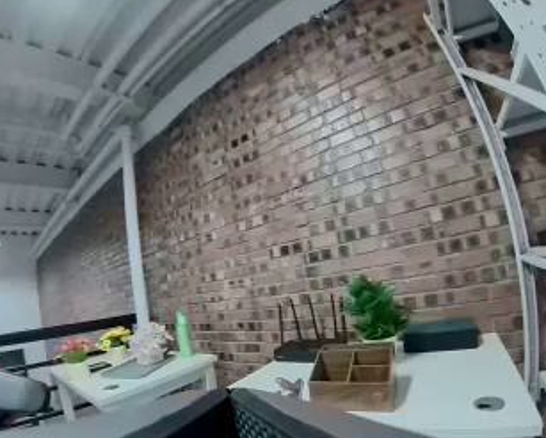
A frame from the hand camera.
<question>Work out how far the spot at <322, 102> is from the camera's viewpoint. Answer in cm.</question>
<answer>approximately 121 centimeters</answer>
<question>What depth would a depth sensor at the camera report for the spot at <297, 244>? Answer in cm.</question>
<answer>approximately 123 centimeters</answer>
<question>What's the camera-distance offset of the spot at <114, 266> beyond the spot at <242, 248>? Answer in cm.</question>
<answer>approximately 79 centimeters</answer>
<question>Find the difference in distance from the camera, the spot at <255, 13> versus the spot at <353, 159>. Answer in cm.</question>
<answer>approximately 43 centimeters</answer>
